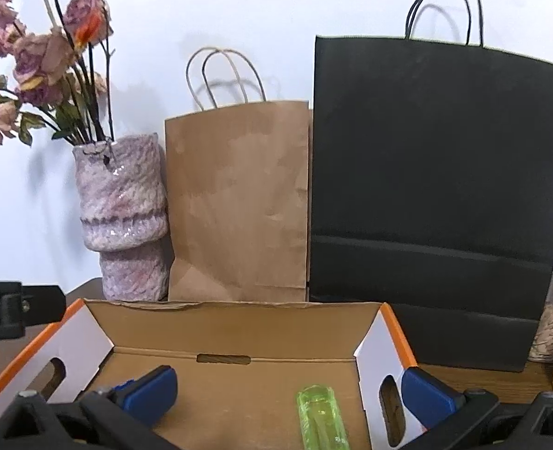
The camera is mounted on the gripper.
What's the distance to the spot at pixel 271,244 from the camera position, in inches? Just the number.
15.7

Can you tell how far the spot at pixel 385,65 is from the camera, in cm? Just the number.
28.4

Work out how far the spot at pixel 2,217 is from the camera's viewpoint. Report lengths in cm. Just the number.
72.0

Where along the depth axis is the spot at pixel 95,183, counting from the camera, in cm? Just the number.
40.1

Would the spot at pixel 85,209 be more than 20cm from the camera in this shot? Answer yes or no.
yes

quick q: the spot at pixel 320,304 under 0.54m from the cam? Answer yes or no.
yes

